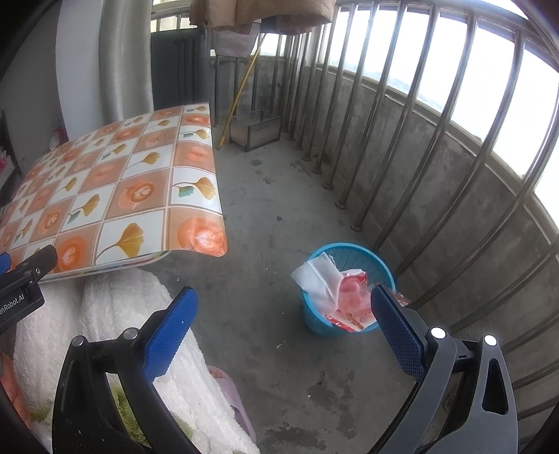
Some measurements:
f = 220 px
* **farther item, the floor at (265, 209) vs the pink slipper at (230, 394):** the floor
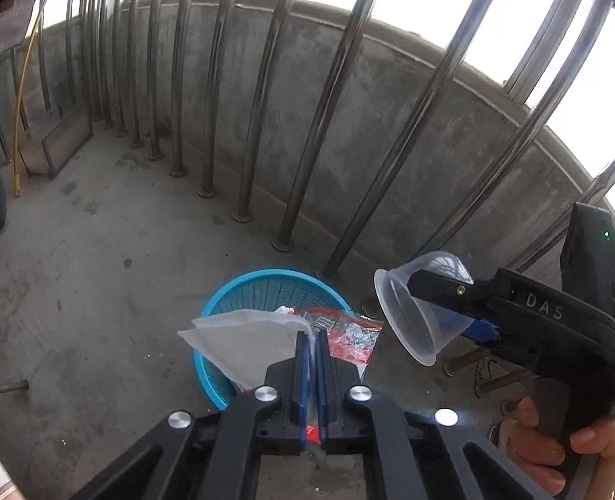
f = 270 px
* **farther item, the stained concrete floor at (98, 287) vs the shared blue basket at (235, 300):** the stained concrete floor
